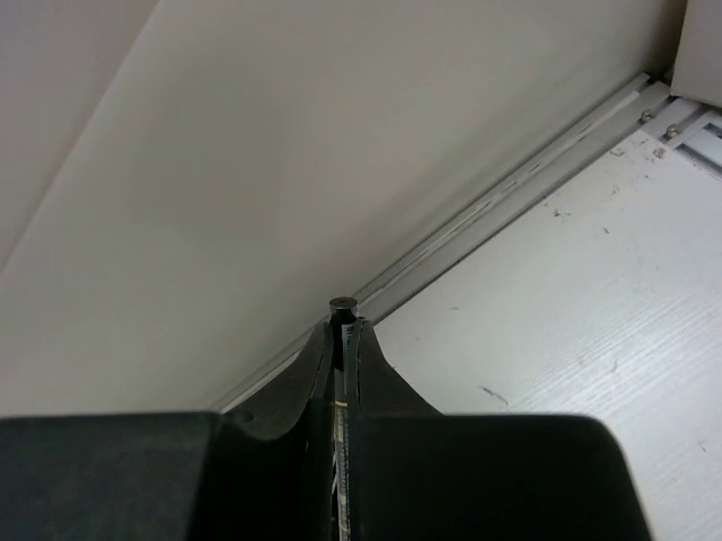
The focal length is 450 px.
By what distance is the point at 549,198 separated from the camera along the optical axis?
1.402ft

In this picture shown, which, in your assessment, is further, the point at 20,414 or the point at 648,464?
the point at 20,414

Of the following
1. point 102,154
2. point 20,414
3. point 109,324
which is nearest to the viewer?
point 102,154

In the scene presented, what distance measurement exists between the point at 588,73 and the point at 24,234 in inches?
18.06

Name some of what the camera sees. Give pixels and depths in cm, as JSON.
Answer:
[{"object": "slim dark pen", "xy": [343, 321], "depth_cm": 14.0}]

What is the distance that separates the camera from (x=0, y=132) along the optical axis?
222mm

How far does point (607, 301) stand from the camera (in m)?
0.370

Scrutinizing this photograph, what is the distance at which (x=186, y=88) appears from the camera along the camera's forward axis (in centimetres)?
24.8

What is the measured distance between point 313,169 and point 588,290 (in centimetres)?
25.2

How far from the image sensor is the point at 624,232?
1.265 ft

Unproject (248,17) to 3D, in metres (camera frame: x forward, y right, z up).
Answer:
(0.236, -0.061, 0.137)

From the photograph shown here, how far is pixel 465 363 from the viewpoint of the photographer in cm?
40.0

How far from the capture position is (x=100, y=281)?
0.318m

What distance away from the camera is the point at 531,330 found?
387 mm

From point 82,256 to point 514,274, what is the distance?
0.348 meters

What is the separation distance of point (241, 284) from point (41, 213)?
16.3 cm

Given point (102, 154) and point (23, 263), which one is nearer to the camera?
point (102, 154)

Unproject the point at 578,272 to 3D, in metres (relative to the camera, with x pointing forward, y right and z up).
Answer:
(0.389, 0.188, 0.001)
